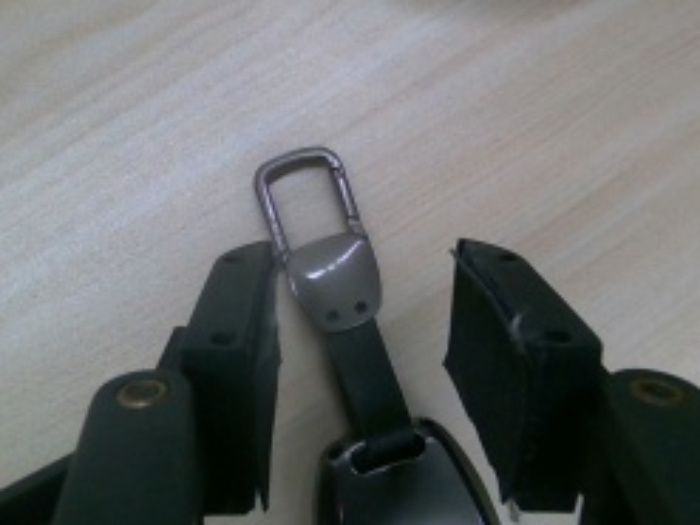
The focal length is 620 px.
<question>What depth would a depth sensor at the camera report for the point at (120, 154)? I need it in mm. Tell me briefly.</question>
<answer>Looks like 137 millimetres.</answer>
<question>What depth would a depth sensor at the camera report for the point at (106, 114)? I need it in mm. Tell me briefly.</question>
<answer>Looks like 137 millimetres.</answer>
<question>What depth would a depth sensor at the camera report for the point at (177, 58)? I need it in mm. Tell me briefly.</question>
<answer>Looks like 141 millimetres.</answer>
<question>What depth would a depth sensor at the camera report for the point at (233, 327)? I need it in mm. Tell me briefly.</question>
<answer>Looks like 77 millimetres.</answer>
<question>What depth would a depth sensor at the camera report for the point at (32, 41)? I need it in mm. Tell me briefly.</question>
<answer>Looks like 135 millimetres.</answer>
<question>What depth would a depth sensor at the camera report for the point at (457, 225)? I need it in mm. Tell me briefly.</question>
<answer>Looks like 152 millimetres.</answer>
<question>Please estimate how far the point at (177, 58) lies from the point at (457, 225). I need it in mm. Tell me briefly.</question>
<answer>Somewhere around 78 millimetres.</answer>
